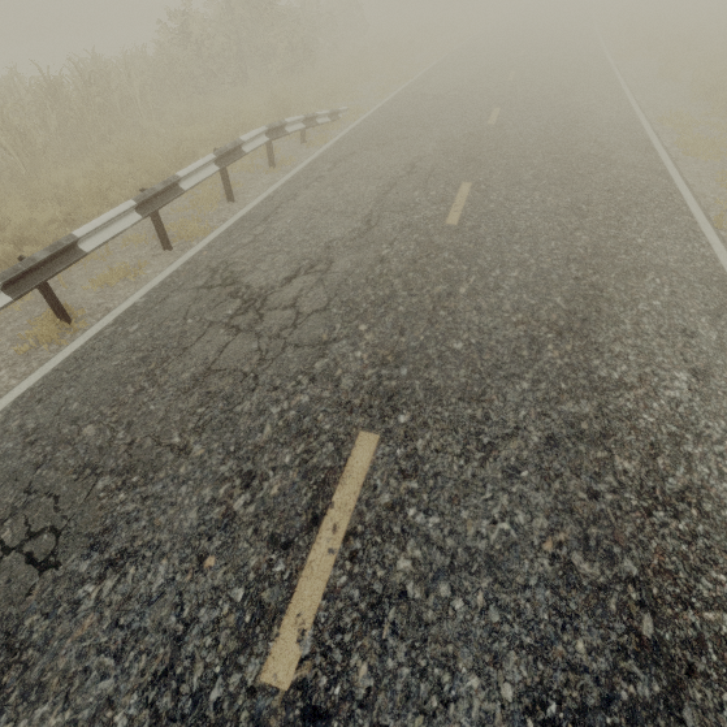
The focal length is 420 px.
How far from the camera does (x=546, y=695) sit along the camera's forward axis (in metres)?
2.19

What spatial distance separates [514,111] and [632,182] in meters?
5.27

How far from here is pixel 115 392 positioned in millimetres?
4072

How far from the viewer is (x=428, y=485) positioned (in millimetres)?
3100

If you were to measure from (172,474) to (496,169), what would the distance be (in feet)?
25.2

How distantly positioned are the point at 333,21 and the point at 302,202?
790 inches

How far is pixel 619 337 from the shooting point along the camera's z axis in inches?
169

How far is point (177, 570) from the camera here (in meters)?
2.75

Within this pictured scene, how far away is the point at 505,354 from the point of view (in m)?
4.13

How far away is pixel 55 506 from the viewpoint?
3172 mm

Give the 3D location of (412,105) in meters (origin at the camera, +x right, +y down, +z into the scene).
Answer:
(1.48, -7.68, 12.37)

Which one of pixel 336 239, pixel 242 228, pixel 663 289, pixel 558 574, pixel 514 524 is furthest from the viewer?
pixel 242 228

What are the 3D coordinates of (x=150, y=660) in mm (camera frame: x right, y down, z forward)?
(-1212, 1687, 2385)

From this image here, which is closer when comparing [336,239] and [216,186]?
[336,239]

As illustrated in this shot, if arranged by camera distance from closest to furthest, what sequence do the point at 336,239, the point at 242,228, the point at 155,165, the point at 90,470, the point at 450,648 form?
the point at 450,648 < the point at 90,470 < the point at 336,239 < the point at 242,228 < the point at 155,165

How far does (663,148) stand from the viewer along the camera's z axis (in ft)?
28.9

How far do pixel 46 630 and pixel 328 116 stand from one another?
41.3 feet

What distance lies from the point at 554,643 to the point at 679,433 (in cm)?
209

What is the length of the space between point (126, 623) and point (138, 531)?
600mm

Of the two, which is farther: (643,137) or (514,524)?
(643,137)

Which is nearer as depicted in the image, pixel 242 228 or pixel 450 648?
pixel 450 648

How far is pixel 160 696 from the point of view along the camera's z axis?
7.41 ft

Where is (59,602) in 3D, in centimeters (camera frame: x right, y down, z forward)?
(-192, 151, 265)
